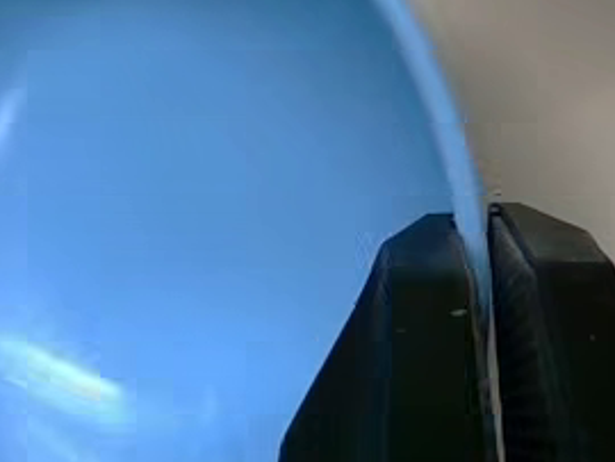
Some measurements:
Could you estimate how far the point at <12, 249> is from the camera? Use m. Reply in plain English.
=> From the lens, the point at <12, 249> is about 0.159 meters away.
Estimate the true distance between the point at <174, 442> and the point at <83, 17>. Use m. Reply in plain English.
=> A straight line from the point at <174, 442> to the point at <83, 17> would be 0.070 meters long.
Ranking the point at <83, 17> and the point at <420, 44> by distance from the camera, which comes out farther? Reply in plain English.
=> Of the point at <83, 17> and the point at <420, 44>, the one sitting further away is the point at <83, 17>.
